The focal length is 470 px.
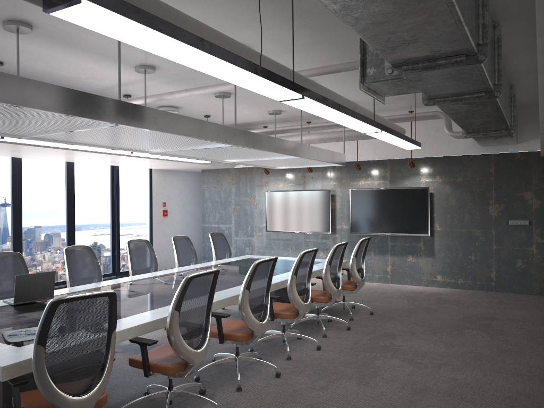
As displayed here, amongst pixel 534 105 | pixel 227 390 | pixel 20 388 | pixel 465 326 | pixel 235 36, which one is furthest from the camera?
pixel 534 105

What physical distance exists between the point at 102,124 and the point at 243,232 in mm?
7684

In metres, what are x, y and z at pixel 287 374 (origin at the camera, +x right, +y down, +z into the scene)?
(0.15, 1.65, 4.56)

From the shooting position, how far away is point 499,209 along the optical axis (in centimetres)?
858

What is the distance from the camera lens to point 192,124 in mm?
4483

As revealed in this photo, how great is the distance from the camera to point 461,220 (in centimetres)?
891

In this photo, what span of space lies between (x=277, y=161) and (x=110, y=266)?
5.37m

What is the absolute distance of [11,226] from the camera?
28.5ft

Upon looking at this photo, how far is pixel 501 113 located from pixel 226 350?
13.7 ft

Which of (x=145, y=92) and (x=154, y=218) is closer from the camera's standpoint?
(x=145, y=92)

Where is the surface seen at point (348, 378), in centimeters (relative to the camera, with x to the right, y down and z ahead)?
(72, 165, 445)

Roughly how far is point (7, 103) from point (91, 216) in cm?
766

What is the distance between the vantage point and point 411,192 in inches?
364

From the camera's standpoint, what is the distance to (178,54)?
2.50m

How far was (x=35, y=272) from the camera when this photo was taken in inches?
357

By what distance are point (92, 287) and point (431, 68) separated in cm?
411

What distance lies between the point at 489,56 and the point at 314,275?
3.47 m

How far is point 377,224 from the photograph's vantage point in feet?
31.5

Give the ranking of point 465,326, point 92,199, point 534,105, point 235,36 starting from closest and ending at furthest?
point 235,36 < point 465,326 < point 534,105 < point 92,199

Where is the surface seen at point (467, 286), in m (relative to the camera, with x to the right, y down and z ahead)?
(3.68, 1.54, 8.86)

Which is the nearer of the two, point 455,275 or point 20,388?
point 20,388

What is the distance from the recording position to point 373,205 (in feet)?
31.6

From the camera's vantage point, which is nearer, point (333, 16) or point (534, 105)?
point (333, 16)
